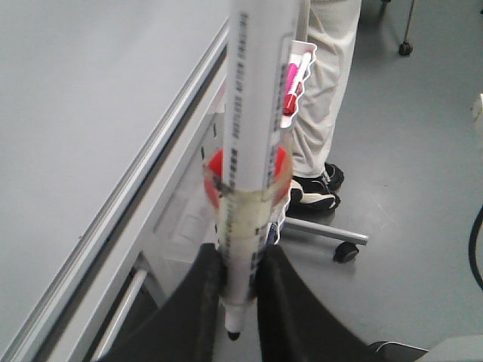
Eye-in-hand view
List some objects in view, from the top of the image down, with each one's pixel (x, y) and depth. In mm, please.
- red marker: [289, 107], 517 mm
- black shoe: [333, 177], 1231 mm
- black shoe: [313, 193], 1138 mm

